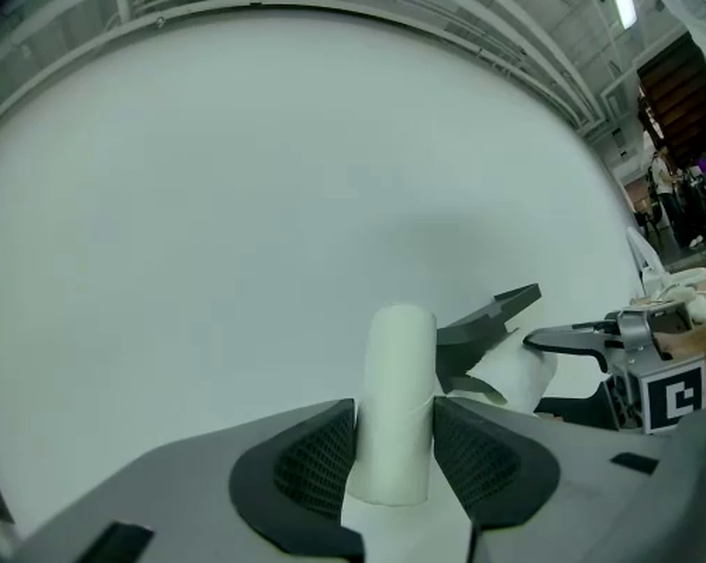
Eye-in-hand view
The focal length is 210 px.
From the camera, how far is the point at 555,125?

0.972 meters

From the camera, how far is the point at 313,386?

0.233 meters

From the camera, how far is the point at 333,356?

0.247 meters

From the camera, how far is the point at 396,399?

0.101 meters

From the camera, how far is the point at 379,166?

0.354 meters

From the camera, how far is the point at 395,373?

0.106 meters

